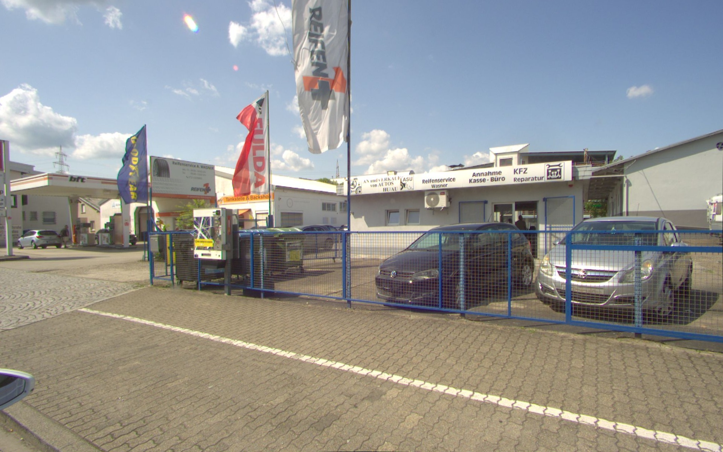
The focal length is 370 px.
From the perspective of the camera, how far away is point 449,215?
15.0m

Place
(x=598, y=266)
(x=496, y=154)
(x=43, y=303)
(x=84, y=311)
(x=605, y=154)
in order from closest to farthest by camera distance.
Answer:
(x=598, y=266), (x=84, y=311), (x=43, y=303), (x=605, y=154), (x=496, y=154)

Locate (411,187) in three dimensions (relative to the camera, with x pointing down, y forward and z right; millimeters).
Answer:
(-1777, 15042, 2024)

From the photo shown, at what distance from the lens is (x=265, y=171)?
1299cm

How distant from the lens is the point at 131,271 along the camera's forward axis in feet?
41.5

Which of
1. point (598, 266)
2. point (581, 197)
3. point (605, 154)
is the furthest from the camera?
point (605, 154)

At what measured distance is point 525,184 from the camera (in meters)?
12.9

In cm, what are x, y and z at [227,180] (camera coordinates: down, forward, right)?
(-452, 3307, -1205)

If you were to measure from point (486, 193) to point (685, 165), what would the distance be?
21658mm

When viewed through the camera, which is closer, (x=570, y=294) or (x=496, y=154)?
(x=570, y=294)

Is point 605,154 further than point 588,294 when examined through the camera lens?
Yes

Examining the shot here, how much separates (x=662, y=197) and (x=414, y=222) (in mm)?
22217

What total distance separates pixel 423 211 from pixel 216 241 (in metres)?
9.76

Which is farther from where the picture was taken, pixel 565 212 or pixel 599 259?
pixel 565 212

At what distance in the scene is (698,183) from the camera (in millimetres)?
25586

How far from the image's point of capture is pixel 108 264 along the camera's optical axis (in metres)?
15.2

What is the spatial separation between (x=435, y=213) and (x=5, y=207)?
22.8 meters

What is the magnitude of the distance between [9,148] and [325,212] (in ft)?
73.2

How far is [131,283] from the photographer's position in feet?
32.1

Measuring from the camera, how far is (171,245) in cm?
894

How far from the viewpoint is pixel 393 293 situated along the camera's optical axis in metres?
6.43

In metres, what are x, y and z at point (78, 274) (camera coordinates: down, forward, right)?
(1.29, 11.92, -9.12)

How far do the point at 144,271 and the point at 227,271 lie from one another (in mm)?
6579
